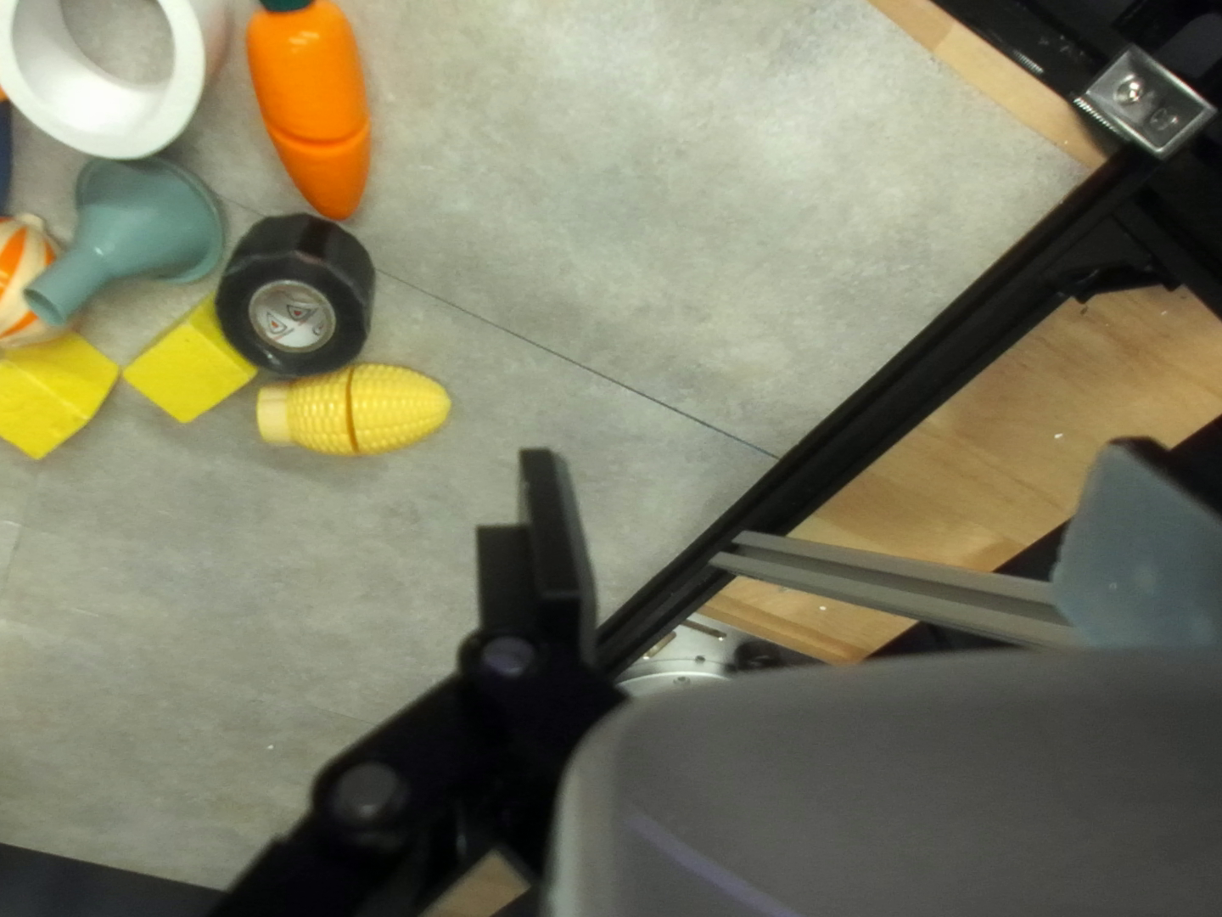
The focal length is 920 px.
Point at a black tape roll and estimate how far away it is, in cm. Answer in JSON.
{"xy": [299, 278], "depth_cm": 32.4}
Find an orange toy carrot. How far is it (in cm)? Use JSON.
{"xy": [299, 36], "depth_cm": 27.2}
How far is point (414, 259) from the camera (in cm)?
35.5
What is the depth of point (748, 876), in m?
0.066
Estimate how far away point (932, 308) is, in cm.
36.3
